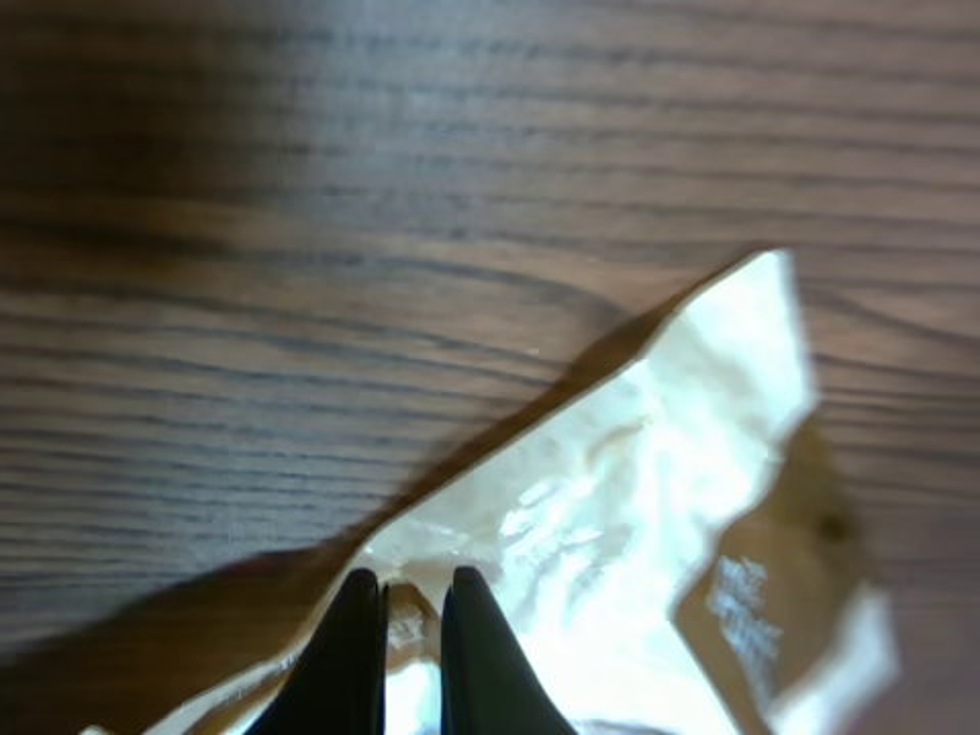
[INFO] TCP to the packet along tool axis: 0.043 meters
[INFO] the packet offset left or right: right by 0.053 meters
